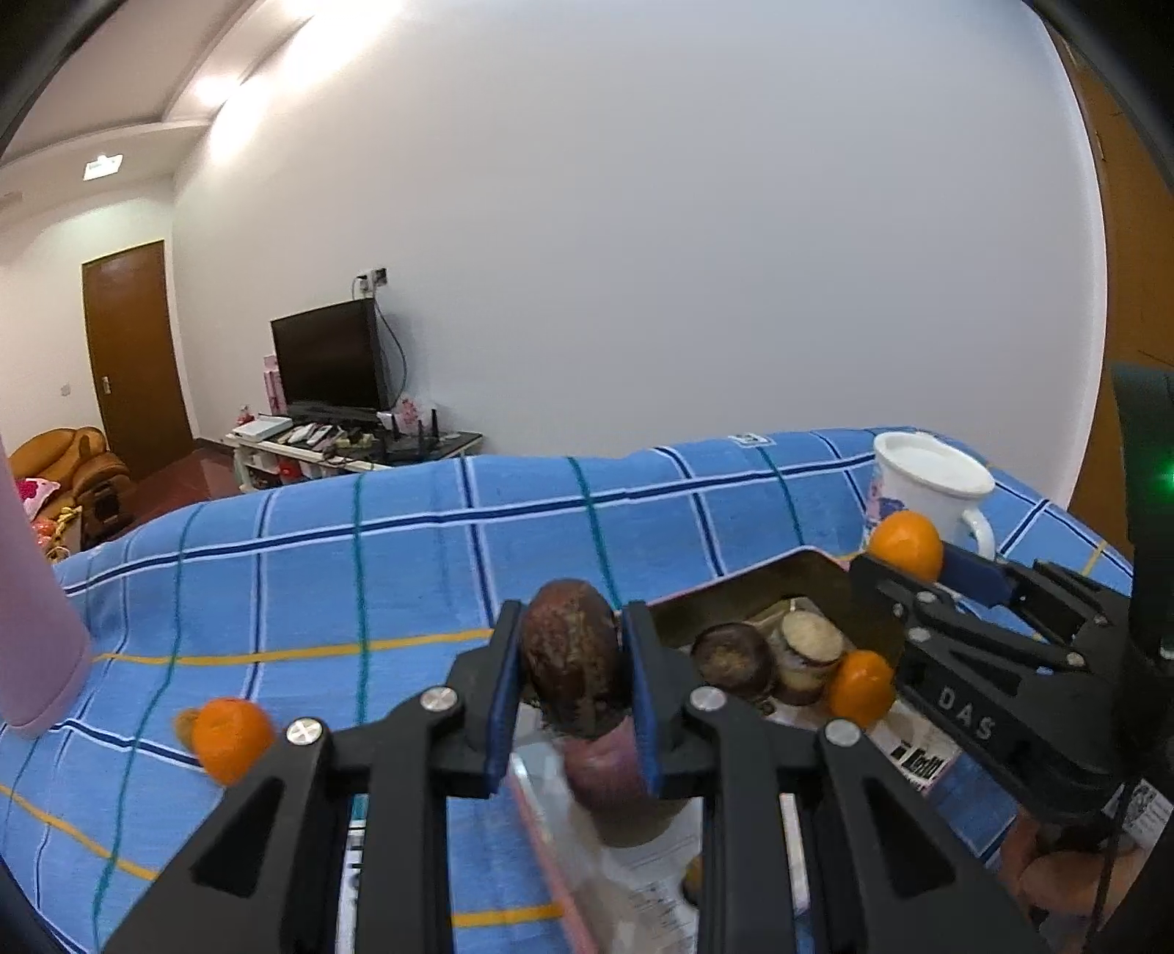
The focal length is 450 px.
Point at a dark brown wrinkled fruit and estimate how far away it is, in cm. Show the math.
Position in the image: (569, 624)
Opposite edges: (526, 667), (619, 651)
Span in pixels = √((619 − 526)² + (667 − 651)²) = 94 px
Real span ≈ 2.1 cm
Depth = focal length × real span / span in pixels = 450 × 2.1 / 94 = 10.1 cm
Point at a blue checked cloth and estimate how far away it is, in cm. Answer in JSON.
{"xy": [258, 597], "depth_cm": 23.9}
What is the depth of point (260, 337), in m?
2.010
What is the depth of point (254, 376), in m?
2.185
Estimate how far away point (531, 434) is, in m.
1.499
